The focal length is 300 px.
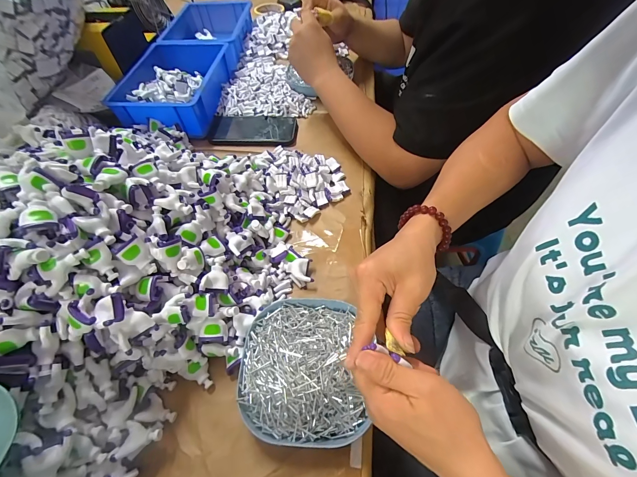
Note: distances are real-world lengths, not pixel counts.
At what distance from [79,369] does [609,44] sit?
49.4cm

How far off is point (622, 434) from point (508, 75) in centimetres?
38.1

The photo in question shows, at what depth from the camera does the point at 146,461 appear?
304 mm

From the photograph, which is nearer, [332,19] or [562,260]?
[562,260]

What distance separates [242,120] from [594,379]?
630mm

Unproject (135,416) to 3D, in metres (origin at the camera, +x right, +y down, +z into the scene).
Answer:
(-0.187, 0.183, 0.307)

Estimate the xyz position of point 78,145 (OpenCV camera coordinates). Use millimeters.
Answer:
(-283, -110, 355)

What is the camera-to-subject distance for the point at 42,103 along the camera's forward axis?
53.4cm

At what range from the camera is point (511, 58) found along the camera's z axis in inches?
14.11

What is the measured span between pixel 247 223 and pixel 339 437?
278mm

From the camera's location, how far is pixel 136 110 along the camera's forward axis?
1.877 feet

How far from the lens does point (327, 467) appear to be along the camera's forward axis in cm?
28.9

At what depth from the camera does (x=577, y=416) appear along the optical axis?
18.2 cm

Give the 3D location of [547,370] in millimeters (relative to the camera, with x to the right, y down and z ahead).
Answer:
(160, 93, 211)

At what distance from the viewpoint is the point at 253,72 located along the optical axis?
2.377 ft

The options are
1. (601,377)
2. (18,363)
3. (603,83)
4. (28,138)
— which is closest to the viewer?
(601,377)

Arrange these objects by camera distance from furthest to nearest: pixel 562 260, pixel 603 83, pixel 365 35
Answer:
1. pixel 365 35
2. pixel 603 83
3. pixel 562 260

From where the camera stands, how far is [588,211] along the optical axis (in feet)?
0.601

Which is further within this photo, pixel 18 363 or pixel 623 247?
pixel 18 363

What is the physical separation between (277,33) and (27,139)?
0.629 meters

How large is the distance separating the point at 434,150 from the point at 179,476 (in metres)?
0.502

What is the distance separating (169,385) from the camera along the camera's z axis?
337 millimetres

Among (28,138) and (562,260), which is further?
(28,138)
